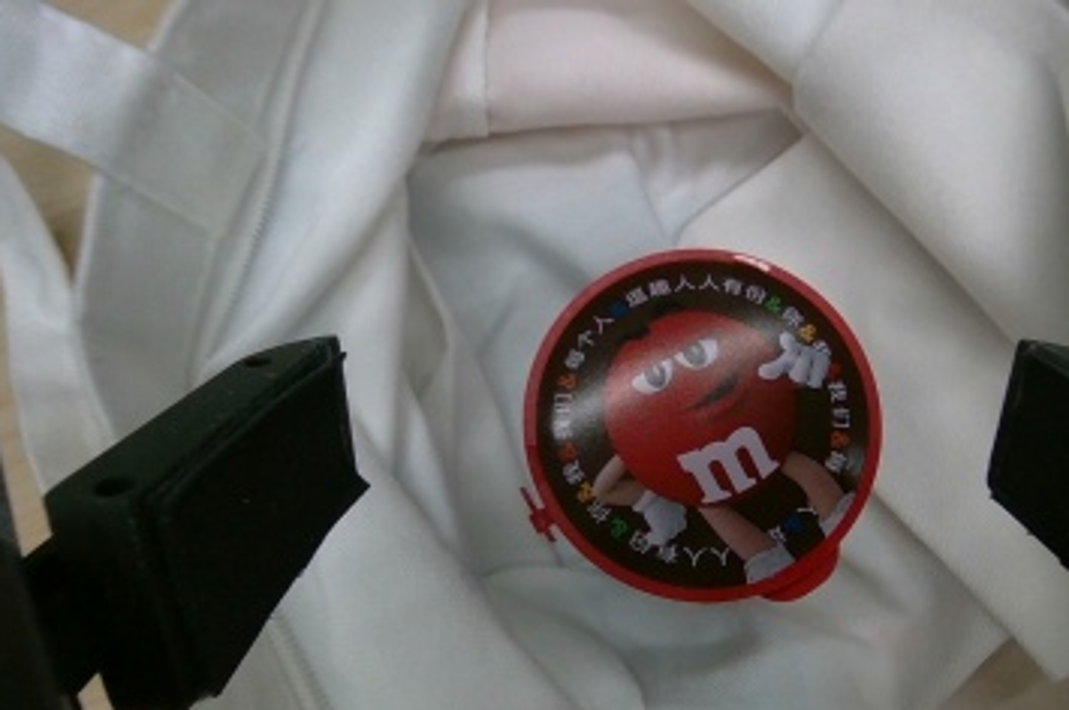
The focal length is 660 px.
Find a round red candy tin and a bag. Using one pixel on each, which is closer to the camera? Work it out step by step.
Round red candy tin: at (703, 398), depth ≈ 11.5 cm
Bag: at (389, 166), depth ≈ 16.0 cm
Compare the depths: 11.5 < 16.0
Answer: round red candy tin
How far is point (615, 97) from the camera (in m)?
0.190
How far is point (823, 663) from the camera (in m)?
0.158
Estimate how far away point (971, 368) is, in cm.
18.3
